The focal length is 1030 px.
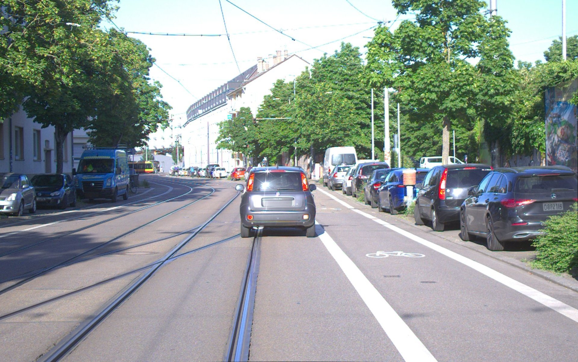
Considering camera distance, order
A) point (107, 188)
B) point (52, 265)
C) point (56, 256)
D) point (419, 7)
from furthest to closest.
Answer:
point (107, 188) > point (419, 7) > point (56, 256) > point (52, 265)

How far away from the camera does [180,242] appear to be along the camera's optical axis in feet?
68.2

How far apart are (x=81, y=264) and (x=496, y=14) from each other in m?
21.0

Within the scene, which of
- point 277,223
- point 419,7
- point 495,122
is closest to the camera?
point 277,223

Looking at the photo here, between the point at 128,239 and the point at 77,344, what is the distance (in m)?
12.9

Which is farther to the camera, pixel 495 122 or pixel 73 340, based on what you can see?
pixel 495 122

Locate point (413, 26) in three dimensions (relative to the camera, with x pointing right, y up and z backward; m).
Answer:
(3.37, 4.00, -27.57)

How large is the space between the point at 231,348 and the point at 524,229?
30.8 ft

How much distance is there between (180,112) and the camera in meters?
79.1

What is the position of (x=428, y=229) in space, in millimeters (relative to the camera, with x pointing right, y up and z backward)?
(3449, -1264, -25199)

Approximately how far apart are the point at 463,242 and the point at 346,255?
13.1 feet

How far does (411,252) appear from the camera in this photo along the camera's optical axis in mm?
18255

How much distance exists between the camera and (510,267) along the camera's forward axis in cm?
1546

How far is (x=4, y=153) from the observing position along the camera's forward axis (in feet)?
152

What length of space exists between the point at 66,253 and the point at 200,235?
455 cm

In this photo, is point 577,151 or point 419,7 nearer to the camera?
point 577,151

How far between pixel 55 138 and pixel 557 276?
152 ft

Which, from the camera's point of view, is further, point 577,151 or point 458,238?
point 577,151

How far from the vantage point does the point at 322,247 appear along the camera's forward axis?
64.0 feet

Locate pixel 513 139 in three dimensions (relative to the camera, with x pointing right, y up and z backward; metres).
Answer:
(7.13, 1.19, -32.54)

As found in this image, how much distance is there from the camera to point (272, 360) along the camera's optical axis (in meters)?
8.18

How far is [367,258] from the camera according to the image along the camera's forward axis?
55.8ft

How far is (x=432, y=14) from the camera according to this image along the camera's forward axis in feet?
95.4
